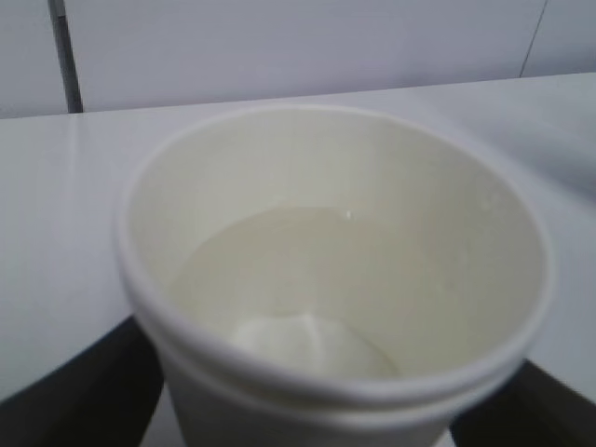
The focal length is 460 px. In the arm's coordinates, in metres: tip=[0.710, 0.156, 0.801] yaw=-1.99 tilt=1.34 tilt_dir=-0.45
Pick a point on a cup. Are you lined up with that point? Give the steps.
Cup: pixel (456, 330)
Where the gripper would land if it went straight down: (292, 396)
Offset right in the image: about 0.033 m
Offset up in the image: about -0.008 m (measured parallel to the ground, though from here the point appears above the landing spot)
Image right, in the arm's axes = (cos(yaw), sin(yaw)) = (cos(-1.99), sin(-1.99)) = (-0.407, -0.913)
Image up, in the arm's axes = (-sin(yaw), cos(yaw)) = (0.913, -0.407)
Move = offset right * image right + offset up * image up = 0.033 * (-0.407, -0.913) + (-0.008) * (0.913, -0.407) = (-0.021, -0.027) m
Target = tip + move = (0.710, 0.156) + (-0.021, -0.027) = (0.689, 0.129) m
Length of the move = sqrt((-0.021)^2 + (-0.027)^2) = 0.034 m
Lined up (within 0.02 m)? 0.034 >= 0.02, so no
